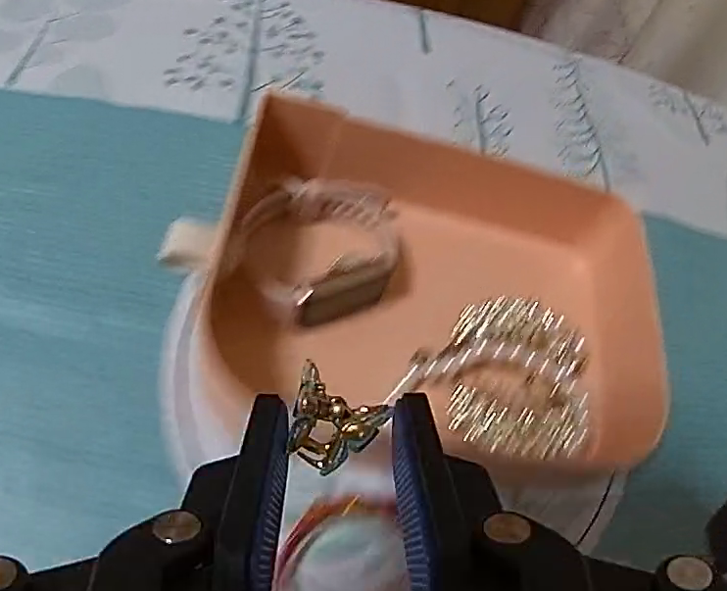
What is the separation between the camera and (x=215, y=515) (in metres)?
0.086

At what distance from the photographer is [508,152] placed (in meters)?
0.318

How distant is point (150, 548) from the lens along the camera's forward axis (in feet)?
0.246

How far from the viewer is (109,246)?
234 mm

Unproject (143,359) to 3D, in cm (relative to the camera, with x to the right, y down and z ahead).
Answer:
(-8.3, 2.5, 21.6)

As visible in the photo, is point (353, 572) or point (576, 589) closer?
point (576, 589)

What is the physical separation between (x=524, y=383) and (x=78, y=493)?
179 mm

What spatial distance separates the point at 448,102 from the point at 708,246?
7.26 inches

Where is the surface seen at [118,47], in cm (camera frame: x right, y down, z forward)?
(-13.2, -13.4, 28.8)

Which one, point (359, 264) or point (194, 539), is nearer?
point (194, 539)

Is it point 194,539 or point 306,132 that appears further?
point 306,132

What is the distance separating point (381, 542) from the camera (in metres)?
0.206

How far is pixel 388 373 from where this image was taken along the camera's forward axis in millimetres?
236

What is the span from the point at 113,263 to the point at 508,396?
0.171 m

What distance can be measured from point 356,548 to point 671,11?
542 millimetres

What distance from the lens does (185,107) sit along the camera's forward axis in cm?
27.8

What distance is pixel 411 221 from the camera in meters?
0.275

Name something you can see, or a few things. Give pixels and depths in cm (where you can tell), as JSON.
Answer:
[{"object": "silver chain bracelet", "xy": [512, 381]}, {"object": "pink tray", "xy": [479, 224], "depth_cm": 28.1}, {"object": "red cord bracelet", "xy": [342, 570]}, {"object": "grey block", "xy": [347, 296], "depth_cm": 23.1}]
